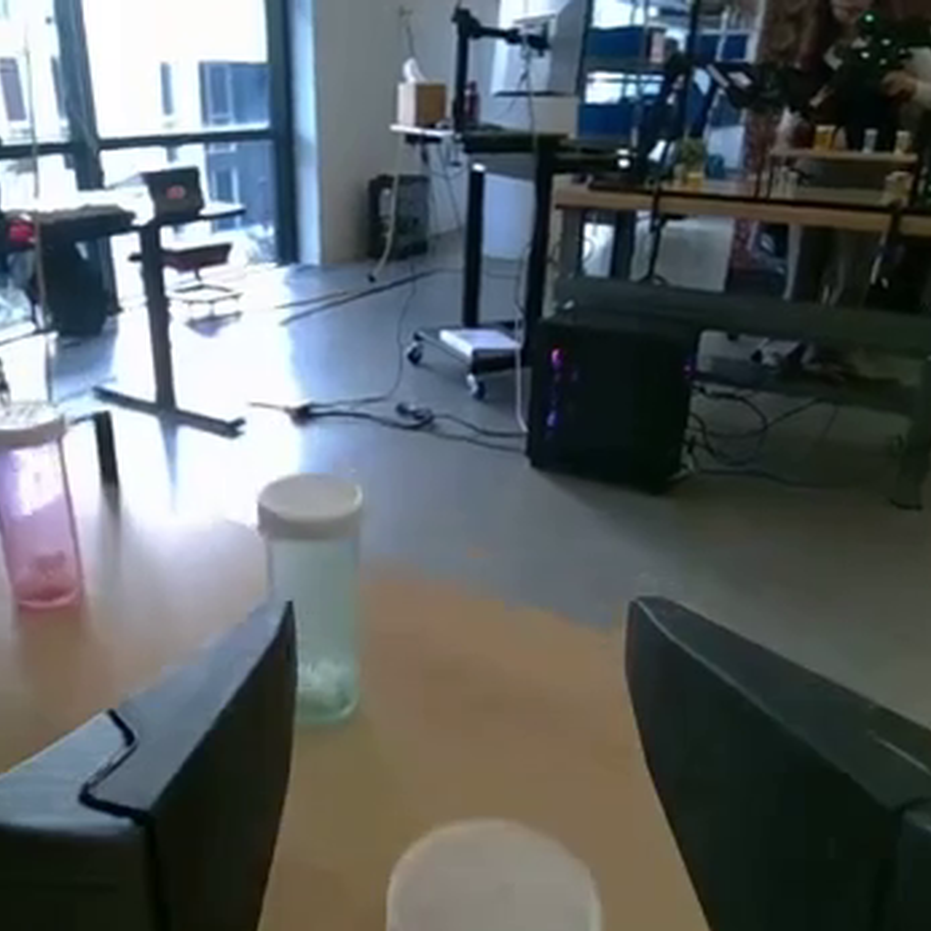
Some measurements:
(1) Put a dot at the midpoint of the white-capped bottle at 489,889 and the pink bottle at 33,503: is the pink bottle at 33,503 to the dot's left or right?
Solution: left
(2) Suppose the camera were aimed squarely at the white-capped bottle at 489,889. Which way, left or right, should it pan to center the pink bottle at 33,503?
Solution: left
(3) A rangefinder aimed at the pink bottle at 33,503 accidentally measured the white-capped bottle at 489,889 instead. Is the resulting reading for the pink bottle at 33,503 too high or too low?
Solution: too low
